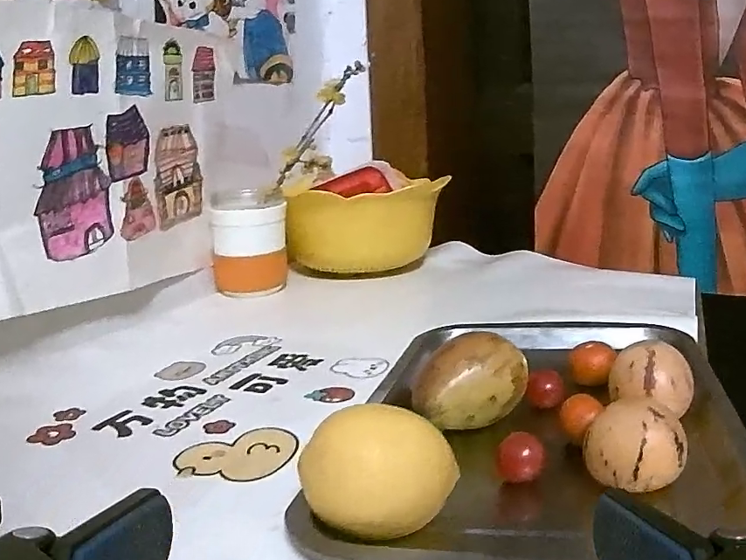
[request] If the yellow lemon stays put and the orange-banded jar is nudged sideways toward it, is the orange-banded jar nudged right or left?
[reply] right
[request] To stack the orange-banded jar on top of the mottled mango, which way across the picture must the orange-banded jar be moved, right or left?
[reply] right
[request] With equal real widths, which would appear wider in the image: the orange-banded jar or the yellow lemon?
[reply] the yellow lemon
